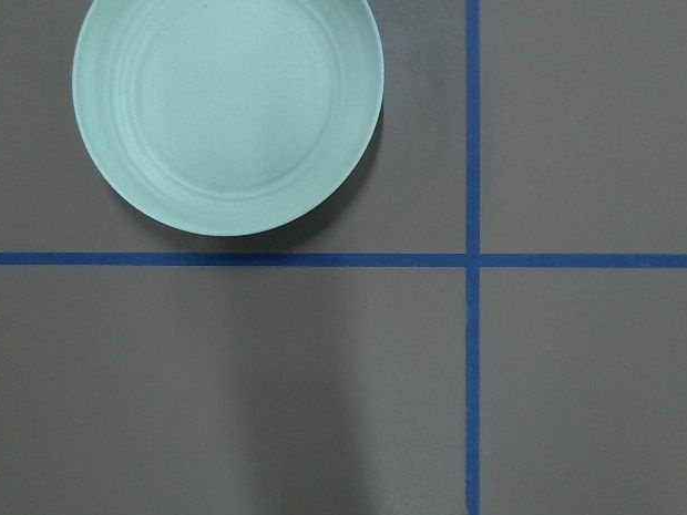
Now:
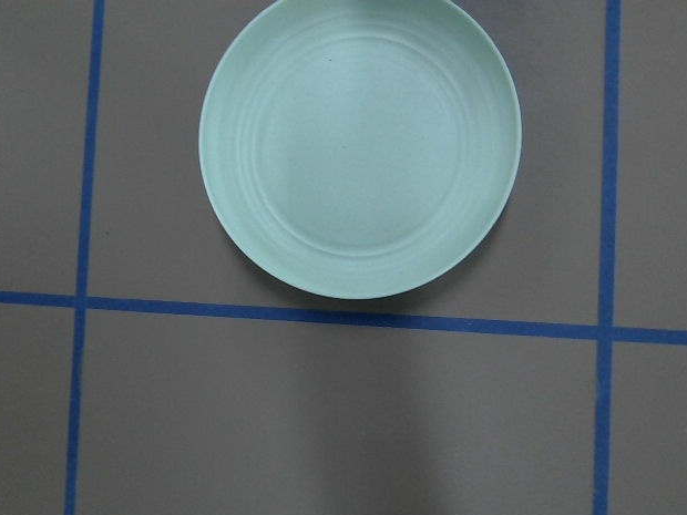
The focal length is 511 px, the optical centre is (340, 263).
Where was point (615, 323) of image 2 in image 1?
[481, 251]
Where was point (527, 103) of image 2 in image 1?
[396, 45]
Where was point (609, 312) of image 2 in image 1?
[476, 240]
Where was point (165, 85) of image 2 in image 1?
[42, 35]
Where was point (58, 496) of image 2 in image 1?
out of view
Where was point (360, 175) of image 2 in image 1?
[239, 118]
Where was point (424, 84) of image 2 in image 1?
[297, 28]
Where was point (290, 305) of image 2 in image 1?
[175, 249]
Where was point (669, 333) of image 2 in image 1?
[530, 258]
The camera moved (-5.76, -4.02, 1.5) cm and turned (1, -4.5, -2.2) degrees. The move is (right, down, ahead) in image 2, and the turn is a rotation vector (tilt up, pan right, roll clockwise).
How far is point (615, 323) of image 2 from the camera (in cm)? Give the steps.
In image 1: (481, 251)
Lens distortion: small
Without the rotation = (481, 251) rotated by (-1, 4.5, 2.2) degrees = (525, 266)
Shift in x = 525 - 615 = -90 px
Pixels from centre = 525 - 340 = 185 px
Depth = (focal length × move right - pixels from centre × move ahead) / shift = (511 × (-5.76) - 185 × 1.5) / (-90) = (-2943.36 - 277.5) / (-90) = -3220.86 / (-90) = 35.8 cm
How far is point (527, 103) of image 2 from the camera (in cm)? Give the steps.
In image 1: (396, 45)
Lens distortion: small
Without the rotation = (396, 45) rotated by (-1, 4.5, 2.2) degrees = (445, 56)
Shift in x = 445 - 527 = -82 px
Pixels from centre = 445 - 340 = 105 px
Depth = (focal length × move right - pixels from centre × move ahead) / shift = (511 × (-5.76) - 105 × 1.5) / (-82) = (-2943.36 - 157.5) / (-82) = -3100.86 / (-82) = 37.8 cm
